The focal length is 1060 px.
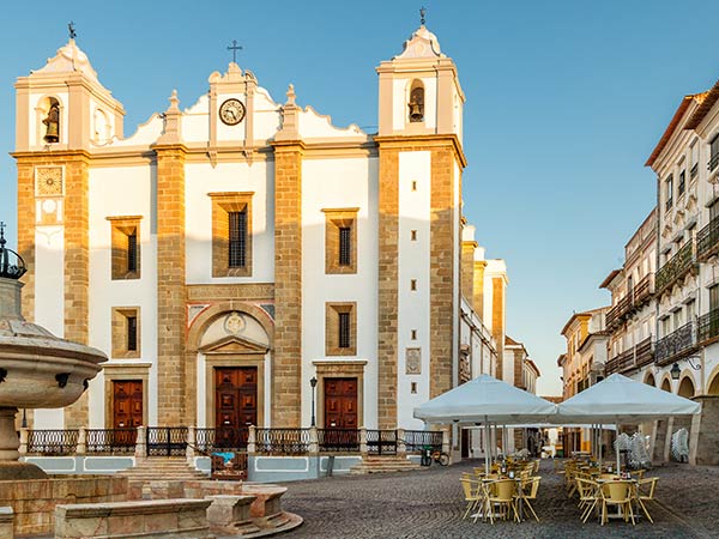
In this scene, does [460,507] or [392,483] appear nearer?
[460,507]

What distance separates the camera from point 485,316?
211 feet

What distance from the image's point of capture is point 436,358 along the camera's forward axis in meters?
35.1

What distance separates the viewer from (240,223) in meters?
38.1

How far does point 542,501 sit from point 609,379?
367cm

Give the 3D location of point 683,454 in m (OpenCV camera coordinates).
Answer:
(9.52, 5.44, 30.63)

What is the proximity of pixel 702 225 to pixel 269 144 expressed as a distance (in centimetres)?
1499

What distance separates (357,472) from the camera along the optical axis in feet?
106

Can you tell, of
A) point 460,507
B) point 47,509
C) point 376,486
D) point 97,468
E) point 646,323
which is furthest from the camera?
point 646,323

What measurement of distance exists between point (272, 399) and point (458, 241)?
8.81 metres

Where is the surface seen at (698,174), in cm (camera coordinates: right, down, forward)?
(1039, -293, 3200)

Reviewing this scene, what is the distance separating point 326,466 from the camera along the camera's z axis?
3260 cm

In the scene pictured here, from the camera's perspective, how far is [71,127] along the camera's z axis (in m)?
38.4

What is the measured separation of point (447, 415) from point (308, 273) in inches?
832

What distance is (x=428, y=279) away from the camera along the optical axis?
35.6m

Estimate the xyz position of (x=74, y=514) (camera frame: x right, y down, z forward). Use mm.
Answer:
(-3075, 2651, 11554)

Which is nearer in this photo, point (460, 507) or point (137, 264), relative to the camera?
point (460, 507)

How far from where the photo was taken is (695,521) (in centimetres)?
1475

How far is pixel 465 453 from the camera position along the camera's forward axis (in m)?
42.1

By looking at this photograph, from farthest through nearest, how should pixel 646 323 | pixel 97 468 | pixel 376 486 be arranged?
pixel 646 323 → pixel 97 468 → pixel 376 486

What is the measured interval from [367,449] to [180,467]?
581 cm

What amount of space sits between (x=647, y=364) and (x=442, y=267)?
9.93 m

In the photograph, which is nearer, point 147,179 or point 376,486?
point 376,486
